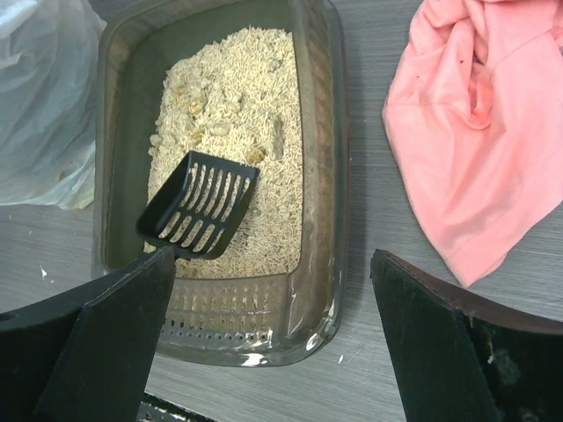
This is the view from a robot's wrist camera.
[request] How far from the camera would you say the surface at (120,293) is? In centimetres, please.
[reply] About 9.9 cm.
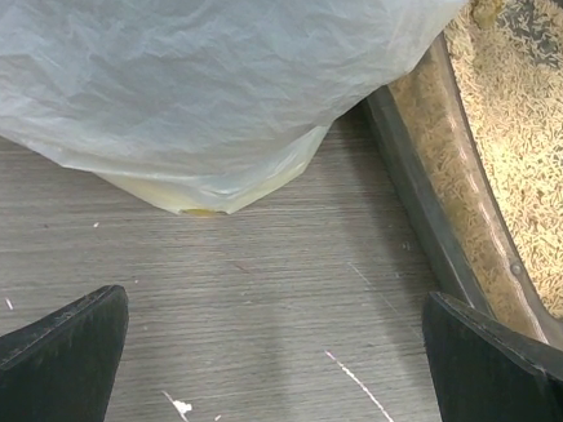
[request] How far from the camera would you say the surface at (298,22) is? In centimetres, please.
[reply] About 16.2 cm.
